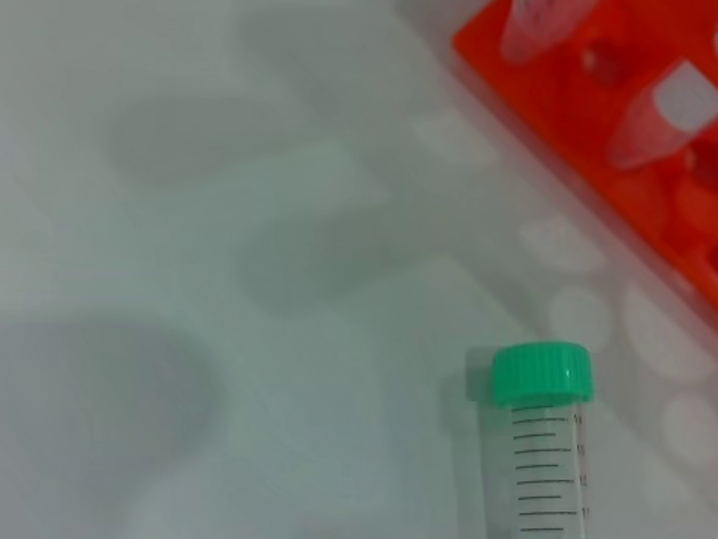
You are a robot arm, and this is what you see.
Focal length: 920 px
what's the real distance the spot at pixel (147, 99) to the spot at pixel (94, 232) 3.3cm.
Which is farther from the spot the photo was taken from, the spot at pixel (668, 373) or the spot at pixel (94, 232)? The spot at pixel (668, 373).
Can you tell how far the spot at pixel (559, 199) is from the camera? 22.4cm.
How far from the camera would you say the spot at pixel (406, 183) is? 21.2cm.
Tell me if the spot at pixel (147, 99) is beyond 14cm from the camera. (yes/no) Yes.
